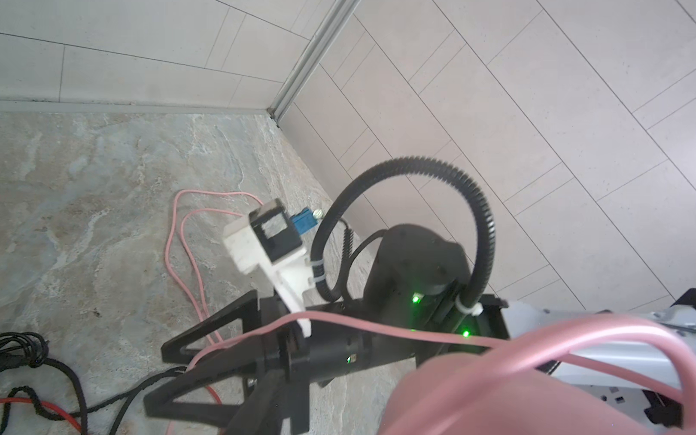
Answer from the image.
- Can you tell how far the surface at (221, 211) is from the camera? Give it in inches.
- about 19.5 inches
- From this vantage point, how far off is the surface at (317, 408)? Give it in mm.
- about 408 millimeters
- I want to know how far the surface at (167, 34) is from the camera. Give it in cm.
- about 47.1 centimeters
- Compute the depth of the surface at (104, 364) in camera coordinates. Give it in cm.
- about 29.7 centimeters
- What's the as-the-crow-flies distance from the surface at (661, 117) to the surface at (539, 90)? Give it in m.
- about 0.194 meters
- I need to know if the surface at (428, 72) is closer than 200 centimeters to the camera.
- yes
